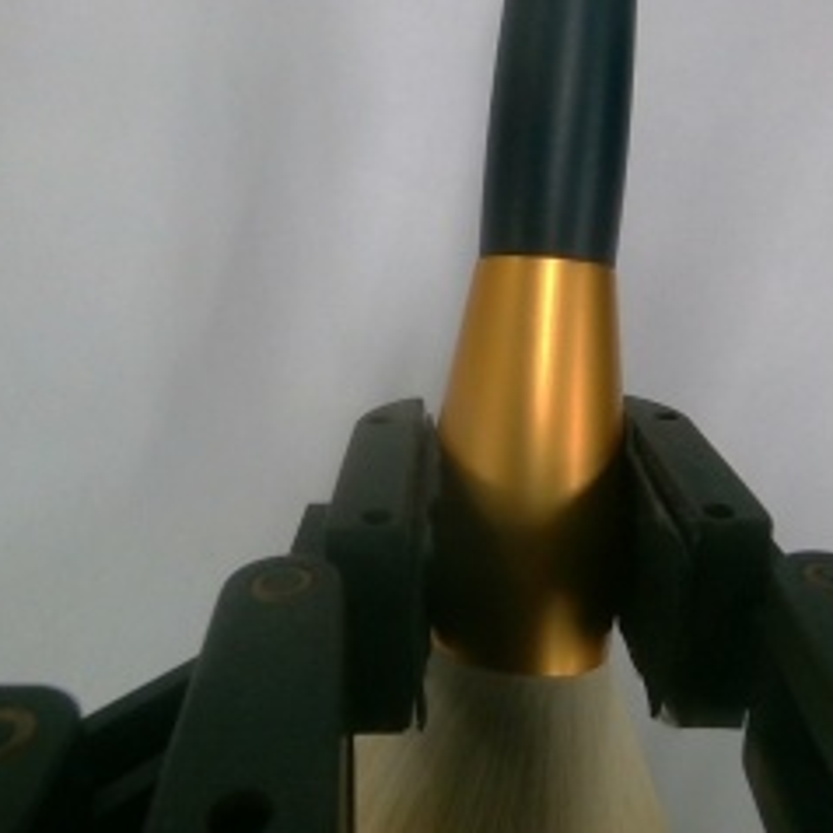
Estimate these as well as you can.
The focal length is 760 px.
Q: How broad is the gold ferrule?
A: roughly 1.9 cm
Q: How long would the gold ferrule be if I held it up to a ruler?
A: roughly 4.2 cm
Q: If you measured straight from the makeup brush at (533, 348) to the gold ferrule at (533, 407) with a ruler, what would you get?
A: roughly 0.6 cm
